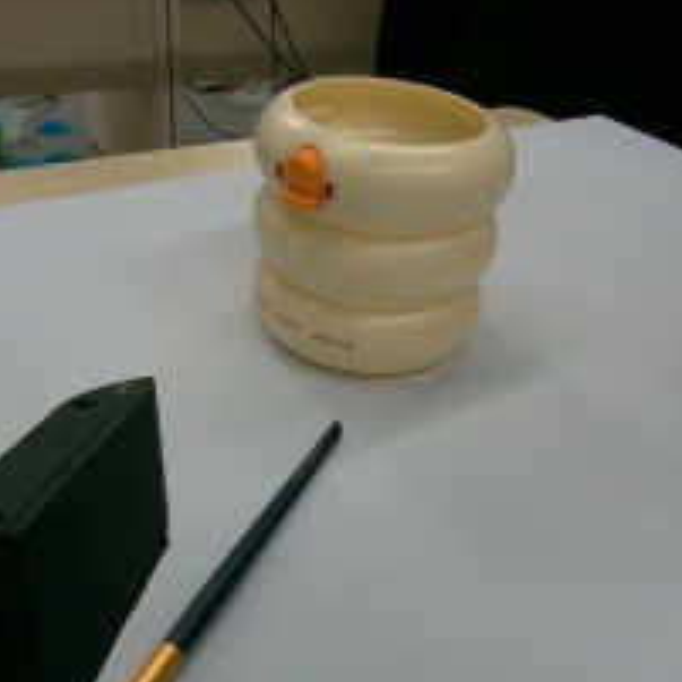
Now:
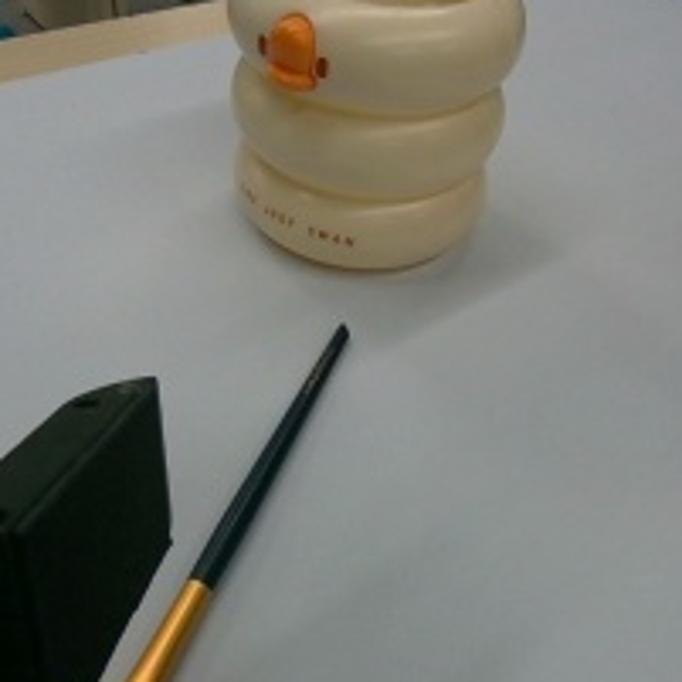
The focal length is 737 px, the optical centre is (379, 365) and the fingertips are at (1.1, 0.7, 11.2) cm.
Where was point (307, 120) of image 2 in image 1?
[315, 236]
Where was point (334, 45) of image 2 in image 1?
[341, 173]
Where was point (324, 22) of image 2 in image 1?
[333, 154]
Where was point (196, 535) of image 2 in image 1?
[175, 602]
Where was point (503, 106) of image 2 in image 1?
[497, 231]
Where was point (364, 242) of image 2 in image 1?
[362, 347]
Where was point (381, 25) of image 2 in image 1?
[385, 158]
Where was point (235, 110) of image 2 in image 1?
[256, 228]
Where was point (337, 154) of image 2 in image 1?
[341, 267]
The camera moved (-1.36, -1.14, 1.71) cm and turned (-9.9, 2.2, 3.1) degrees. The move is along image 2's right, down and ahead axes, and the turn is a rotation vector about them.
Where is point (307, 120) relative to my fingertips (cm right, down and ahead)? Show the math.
Match in image 1: (315, 236)
Lens distortion: small
Without the rotation = (315, 236) rotated by (9.9, -2.2, -3.1) degrees = (272, 103)
Parallax in x = 272 - 307 = -35 px
Pixels from centre = 272 - 379 = -107 px
Depth = (focal length · move right - pixels from centre · move ahead) / parallax = (737 · (-1.36) - (-107) · 1.71) / (-35) = (-1002.32 - (-182.97)) / (-35) = -819.35 / (-35) = 23.4 cm
Right of the camera = (x - centre x) · depth / focal length = (307 - 379) · 23.4 / 737 = -2.3 cm
Down from the camera = (y - centre y) · depth / focal length = (120 - 365) · 23.4 / 737 = -7.8 cm
Offset = (right, down, depth) - fingertips = (-2.3, -7.8, 23.4) - (1.1, 0.7, 11.2) = (-3.4, -8.5, 12.2) cm
Is that point where the fingertips would close? no
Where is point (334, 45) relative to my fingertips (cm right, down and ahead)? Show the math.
Match in image 1: (341, 173)
Lens distortion: small
Without the rotation = (341, 173) rotated by (9.9, -2.2, -3.1) degrees = (295, 32)
Parallax in x = 295 - 334 = -39 px
Pixels from centre = 295 - 379 = -84 px
Depth = (focal length · move right - pixels from centre · move ahead) / parallax = (737 · (-1.36) - (-84) · 1.71) / (-39) = (-1002.32 - (-143.64)) / (-39) = -858.68 / (-39) = 22.0 cm
Right of the camera = (x - centre x) · depth / focal length = (334 - 379) · 22.0 / 737 = -1.3 cm
Down from the camera = (y - centre y) · depth / focal length = (45 - 365) · 22.0 / 737 = -9.6 cm
Offset = (right, down, depth) - fingertips = (-1.3, -9.6, 22.0) - (1.1, 0.7, 11.2) = (-2.4, -10.3, 10.8) cm
Is that point where the fingertips would close? no
